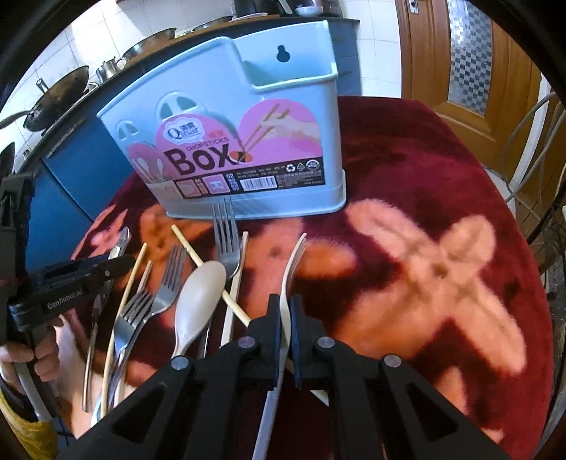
Quick check: how far is the cream spoon near x=198, y=297 from the spot at pixel x=320, y=294? Answer: Around 7.4 cm
Quick check: how far is the spot at pixel x=298, y=109 from the white fork near x=288, y=280? Answer: Around 10.1 cm
Quick check: how far is the spot at pixel x=200, y=367 from the spot at pixel x=442, y=271? Answer: Around 14.6 cm
Quick check: how far is the spot at pixel x=356, y=326 from the spot at pixel x=300, y=218? Answer: Around 9.3 cm
What distance is the white fork near x=288, y=280 from the camera at? Answer: Around 13.1 cm
